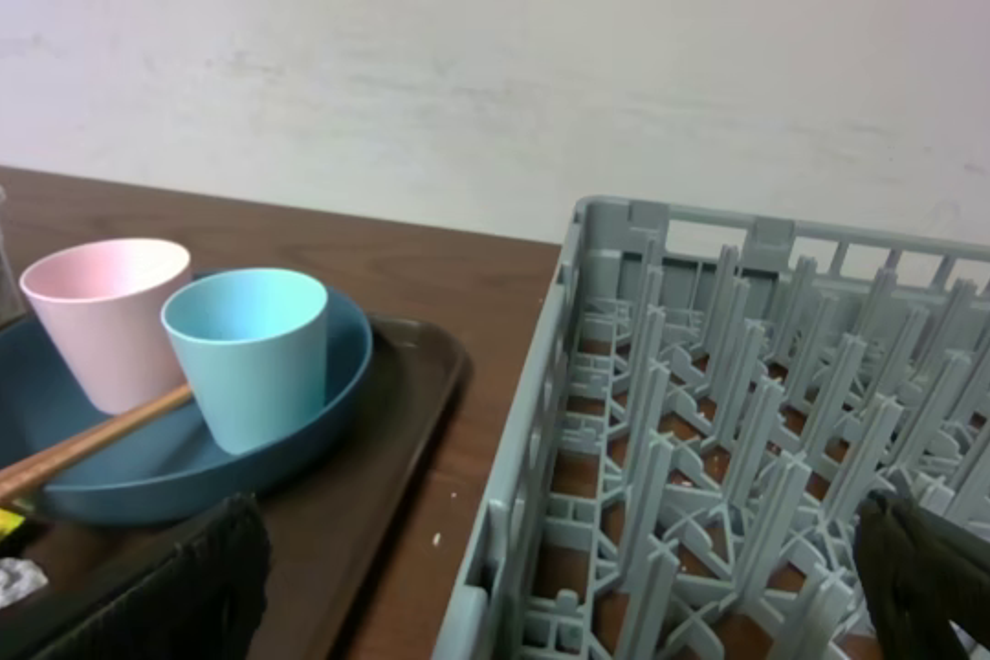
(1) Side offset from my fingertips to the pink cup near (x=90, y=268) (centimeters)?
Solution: 26.0 cm to the left
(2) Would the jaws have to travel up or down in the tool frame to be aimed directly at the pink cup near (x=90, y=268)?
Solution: down
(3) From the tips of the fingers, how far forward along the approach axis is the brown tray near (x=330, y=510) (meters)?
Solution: approx. 0.163 m
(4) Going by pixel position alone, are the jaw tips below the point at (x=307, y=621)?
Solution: no
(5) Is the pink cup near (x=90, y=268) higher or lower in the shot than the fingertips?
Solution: higher
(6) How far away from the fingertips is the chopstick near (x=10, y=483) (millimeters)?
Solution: approx. 245 mm
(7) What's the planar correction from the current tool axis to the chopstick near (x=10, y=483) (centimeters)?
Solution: 20.6 cm to the left, 7.7 cm down
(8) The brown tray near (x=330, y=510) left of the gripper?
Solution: yes
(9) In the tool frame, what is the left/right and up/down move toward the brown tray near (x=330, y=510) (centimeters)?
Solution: 11.2 cm to the left, 13.9 cm down
